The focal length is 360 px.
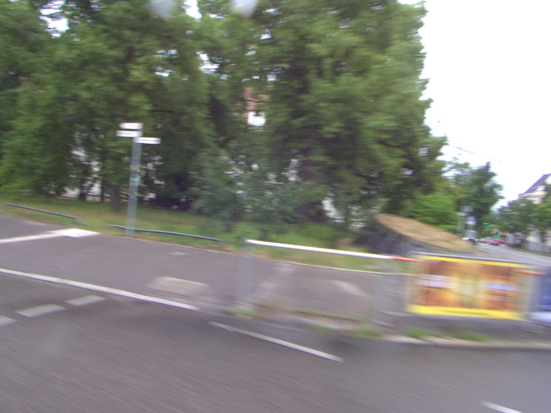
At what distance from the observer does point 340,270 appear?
8858 millimetres

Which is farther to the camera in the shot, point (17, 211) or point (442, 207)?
point (442, 207)

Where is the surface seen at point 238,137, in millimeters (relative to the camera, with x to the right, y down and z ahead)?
(-2022, -3627, 19831)

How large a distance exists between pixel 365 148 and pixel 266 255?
4.73 meters

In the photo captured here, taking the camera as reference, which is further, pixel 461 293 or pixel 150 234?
pixel 150 234

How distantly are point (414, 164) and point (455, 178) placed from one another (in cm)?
3660

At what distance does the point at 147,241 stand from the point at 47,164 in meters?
5.55

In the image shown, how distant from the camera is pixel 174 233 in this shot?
10.4 m

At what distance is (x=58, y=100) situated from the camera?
11.5 m

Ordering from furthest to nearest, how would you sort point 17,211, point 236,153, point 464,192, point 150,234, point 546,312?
1. point 464,192
2. point 236,153
3. point 17,211
4. point 150,234
5. point 546,312

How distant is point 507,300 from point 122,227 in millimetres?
10033

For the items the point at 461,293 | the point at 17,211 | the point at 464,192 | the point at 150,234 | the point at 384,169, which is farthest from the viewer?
the point at 464,192

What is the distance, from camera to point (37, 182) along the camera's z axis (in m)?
14.1

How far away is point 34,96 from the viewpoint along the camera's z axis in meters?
12.1

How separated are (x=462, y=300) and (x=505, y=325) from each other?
3.81 feet

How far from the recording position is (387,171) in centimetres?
1111

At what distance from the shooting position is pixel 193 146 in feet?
50.6

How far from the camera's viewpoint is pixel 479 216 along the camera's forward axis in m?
34.4

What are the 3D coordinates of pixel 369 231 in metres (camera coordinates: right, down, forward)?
(2.83, 0.74, 11.03)

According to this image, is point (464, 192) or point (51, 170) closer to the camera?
point (51, 170)

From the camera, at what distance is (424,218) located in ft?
85.1

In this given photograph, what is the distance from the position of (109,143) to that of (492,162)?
3348 centimetres

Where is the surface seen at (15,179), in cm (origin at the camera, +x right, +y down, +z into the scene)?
(-1062, -107, 1436)
